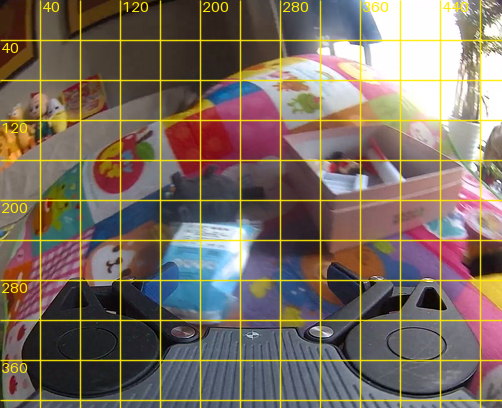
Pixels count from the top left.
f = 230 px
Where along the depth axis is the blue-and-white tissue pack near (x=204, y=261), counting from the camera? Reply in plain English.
The range from the camera to the blue-and-white tissue pack near (x=204, y=261) is 19.1 centimeters.
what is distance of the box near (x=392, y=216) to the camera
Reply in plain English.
The box near (x=392, y=216) has a depth from the camera of 21.7 centimeters.
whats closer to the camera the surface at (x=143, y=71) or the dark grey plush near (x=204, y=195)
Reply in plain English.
From the camera's viewpoint, the closer of the surface at (x=143, y=71) and the dark grey plush near (x=204, y=195) is the dark grey plush near (x=204, y=195).
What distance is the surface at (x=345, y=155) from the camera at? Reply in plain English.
The surface at (x=345, y=155) is at a depth of 38.1 centimeters.
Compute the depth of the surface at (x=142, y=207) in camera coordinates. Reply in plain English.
The estimated depth of the surface at (x=142, y=207) from the camera is 38.0 centimeters.
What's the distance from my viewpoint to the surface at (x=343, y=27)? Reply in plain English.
Along the camera's viewing axis, the surface at (x=343, y=27) is 117.3 centimeters out.
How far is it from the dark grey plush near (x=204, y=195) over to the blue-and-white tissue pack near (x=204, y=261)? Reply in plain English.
The 3D distance between the dark grey plush near (x=204, y=195) and the blue-and-white tissue pack near (x=204, y=261) comes to 9.5 centimeters.
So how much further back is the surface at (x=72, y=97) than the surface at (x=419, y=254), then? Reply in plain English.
The camera's distance to the surface at (x=72, y=97) is greater than its distance to the surface at (x=419, y=254) by 65.7 centimeters.
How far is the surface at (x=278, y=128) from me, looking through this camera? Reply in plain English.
The image puts the surface at (x=278, y=128) at a depth of 40.5 centimeters.
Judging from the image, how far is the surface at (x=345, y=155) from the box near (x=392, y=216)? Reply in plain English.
As the crow flies, the surface at (x=345, y=155) to the box near (x=392, y=216) is 19.4 centimeters.
